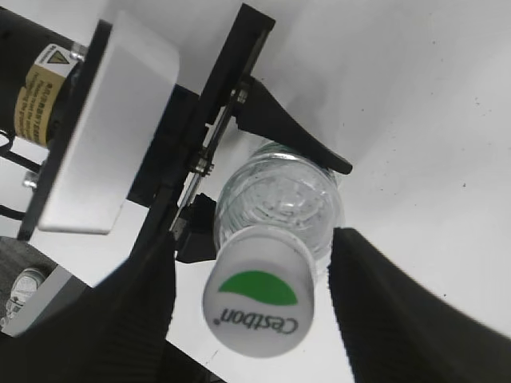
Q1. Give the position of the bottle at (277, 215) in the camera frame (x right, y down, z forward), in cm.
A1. (0.8, 1.6, 15.7)

